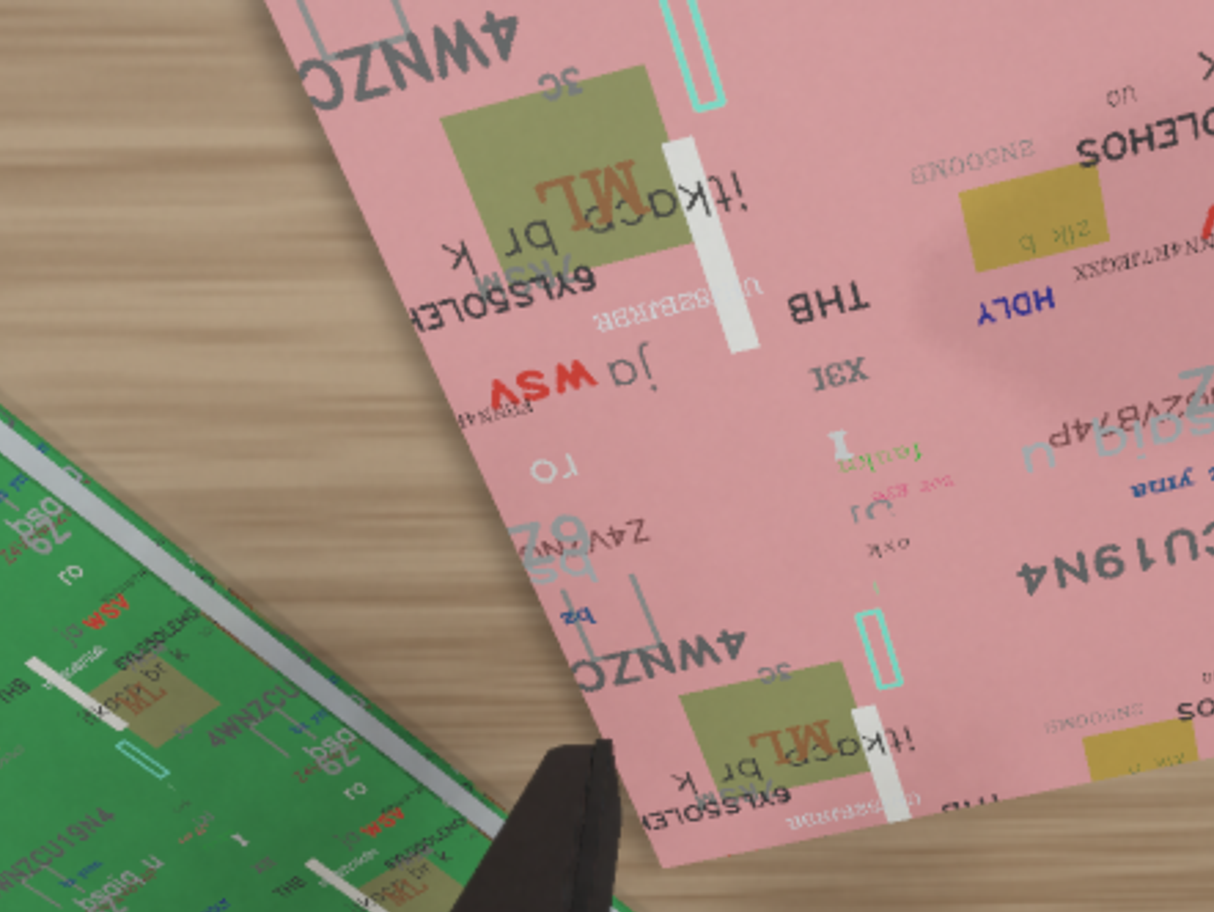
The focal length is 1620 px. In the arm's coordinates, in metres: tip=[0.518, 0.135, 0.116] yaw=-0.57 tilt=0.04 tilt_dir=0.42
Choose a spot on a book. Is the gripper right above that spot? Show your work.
Book: at (940, 372)
Going straight down, the gripper lands at: (907, 320)
Offset right in the image ≈ 0.005 m
Offset up in the image ≈ -0.009 m
Image right, in the arm's axes = (cos(yaw), sin(yaw)) = (cos(-0.57), sin(-0.57)) = (0.842, -0.540)
Image up, in the arm's axes = (-sin(yaw), cos(yaw)) = (0.540, 0.842)
Move = offset right · image right + offset up · image up = 0.005 · (0.842, -0.540) + (-0.009) · (0.540, 0.842) = (-0.001, -0.010) m
New position = tip + move = (0.518, 0.135) + (-0.001, -0.010) = (0.517, 0.125) m
Distance to move = √((-0.001)² + (-0.010)²) = 0.010 m
Lined up (within 0.02 m)? 0.010 < 0.02, so yes
